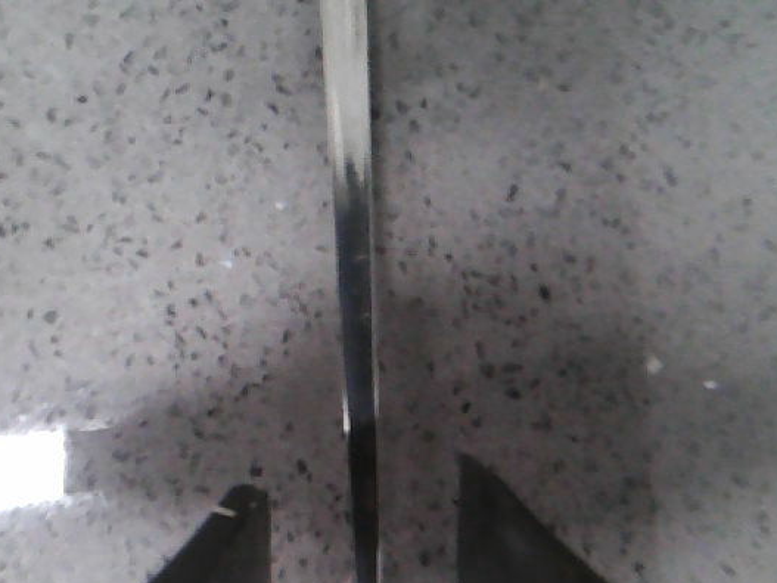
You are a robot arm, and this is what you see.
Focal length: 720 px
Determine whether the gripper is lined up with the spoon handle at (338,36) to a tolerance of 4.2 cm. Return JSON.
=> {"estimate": false}
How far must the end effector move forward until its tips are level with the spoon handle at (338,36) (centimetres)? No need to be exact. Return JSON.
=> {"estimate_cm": 5}
